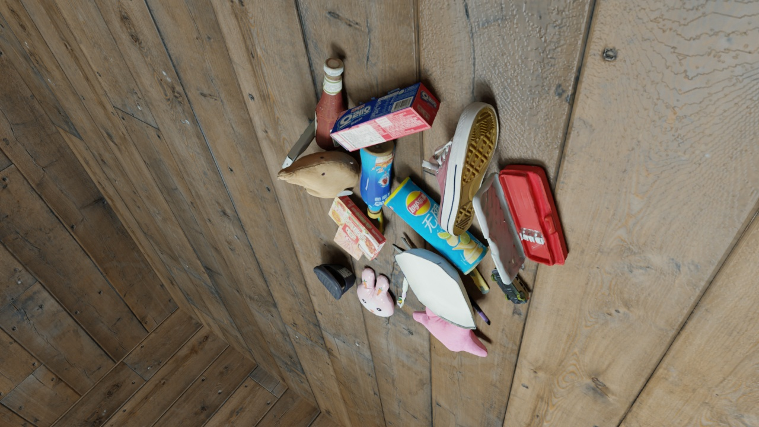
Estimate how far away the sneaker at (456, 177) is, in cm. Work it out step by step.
Edges: (485, 102), (444, 229)
Physical size across the line of sight ≈ 21.5 cm
Size in pixels = √((485 − 444)² + (229 − 102)²) = 133 px
Focal length ≈ 540 px
Depth = focal length × physical size ÷ size in pixels = 540 × 21.5 ÷ 133 = 87.3 cm
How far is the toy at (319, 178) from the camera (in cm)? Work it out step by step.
Edges: (277, 175), (360, 175)
Physical size across the line of sight ≈ 16.5 cm
Size in pixels = 360 − 277 = 83 px
Depth = focal length × physical size ÷ size in pixels = 540 × 16.5 ÷ 83 = 107.3 cm
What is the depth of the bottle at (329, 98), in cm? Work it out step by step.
Edges: (340, 59), (323, 149)
Physical size across the line of sight ≈ 17.1 cm
Size in pixels = √((340 − 323)² + (149 − 59)²) = 92 px
Depth = focal length × physical size ÷ size in pixels = 540 × 17.1 ÷ 92 = 100.4 cm
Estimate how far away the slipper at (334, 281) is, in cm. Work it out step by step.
Edges: (315, 266), (341, 297)
Physical size across the line of sight ≈ 11.4 cm
Size in pixels = √((341 − 315)² + (297 − 266)²) = 40 px
Depth = focal length × physical size ÷ size in pixels = 540 × 11.4 ÷ 40 = 153.9 cm
